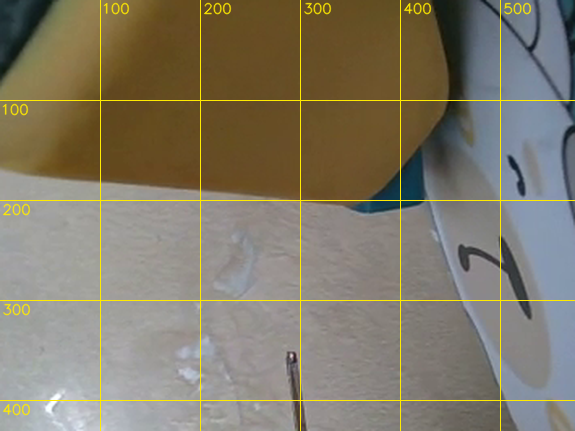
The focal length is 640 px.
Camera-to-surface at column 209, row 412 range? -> 138 millimeters.
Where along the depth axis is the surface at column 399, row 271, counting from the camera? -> 134 millimeters.
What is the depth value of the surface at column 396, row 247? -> 136 millimeters.
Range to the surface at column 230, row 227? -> 150 millimeters.
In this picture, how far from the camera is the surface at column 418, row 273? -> 133 millimeters.
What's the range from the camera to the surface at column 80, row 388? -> 150 millimeters.
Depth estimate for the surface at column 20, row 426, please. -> 152 millimeters.
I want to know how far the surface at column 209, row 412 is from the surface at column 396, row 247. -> 55 millimeters.
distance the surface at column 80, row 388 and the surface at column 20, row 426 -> 19 millimeters.
